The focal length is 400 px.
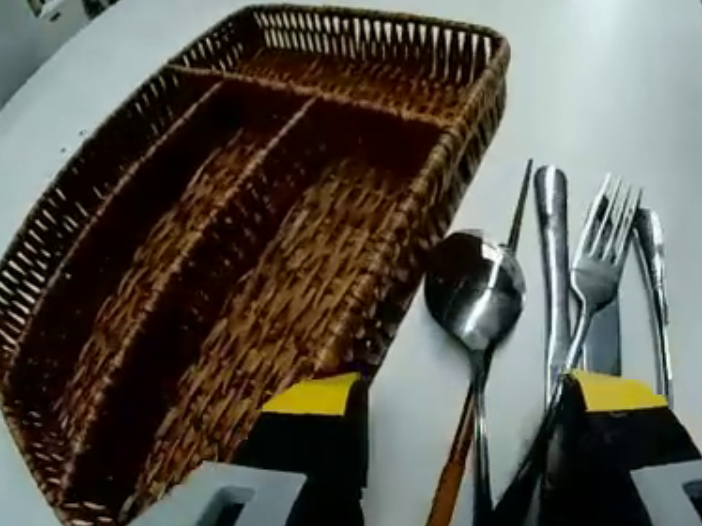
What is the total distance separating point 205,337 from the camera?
0.19 m

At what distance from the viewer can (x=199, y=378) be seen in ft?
0.60

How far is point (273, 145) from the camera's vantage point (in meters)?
0.19

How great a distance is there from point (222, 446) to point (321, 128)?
0.17 m

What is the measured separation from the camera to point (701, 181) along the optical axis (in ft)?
0.57

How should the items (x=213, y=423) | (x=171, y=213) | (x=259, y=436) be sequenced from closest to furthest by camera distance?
(x=259, y=436) → (x=213, y=423) → (x=171, y=213)

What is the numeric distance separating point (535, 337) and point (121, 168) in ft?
1.02

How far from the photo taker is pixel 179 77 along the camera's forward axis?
272 millimetres

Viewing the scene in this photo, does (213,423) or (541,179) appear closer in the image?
(213,423)

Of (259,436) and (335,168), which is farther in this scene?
(335,168)

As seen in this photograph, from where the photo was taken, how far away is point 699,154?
184 mm

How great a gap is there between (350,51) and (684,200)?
0.27 metres

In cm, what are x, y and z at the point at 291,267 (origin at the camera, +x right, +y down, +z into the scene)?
(-3.1, 0.3, 20.3)

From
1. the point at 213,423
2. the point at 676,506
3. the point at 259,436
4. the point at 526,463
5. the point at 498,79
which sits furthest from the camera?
the point at 498,79

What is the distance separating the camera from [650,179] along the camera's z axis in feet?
0.61

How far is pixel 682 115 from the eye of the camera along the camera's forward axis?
203 mm

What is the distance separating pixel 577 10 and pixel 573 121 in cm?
20.0

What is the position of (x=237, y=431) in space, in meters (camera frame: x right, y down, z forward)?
(-0.056, 0.077, 0.168)

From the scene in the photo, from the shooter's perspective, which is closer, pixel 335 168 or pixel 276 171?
pixel 276 171

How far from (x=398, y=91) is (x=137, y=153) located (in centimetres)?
21.5

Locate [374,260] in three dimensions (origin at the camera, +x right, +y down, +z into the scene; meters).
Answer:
(0.008, -0.001, 0.142)

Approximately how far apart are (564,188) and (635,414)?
0.16 metres

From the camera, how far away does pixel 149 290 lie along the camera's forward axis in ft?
0.71
